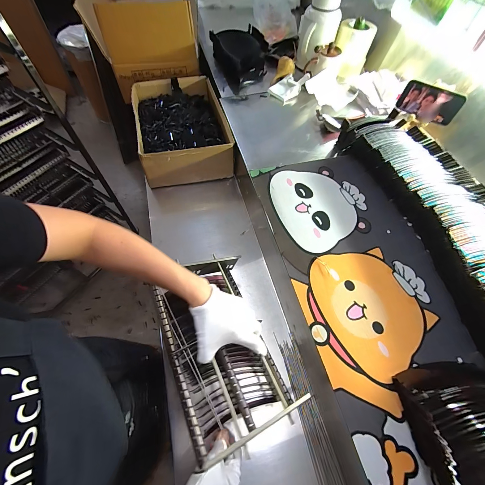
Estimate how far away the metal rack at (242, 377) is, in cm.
44.8
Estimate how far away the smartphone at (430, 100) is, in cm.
68.9
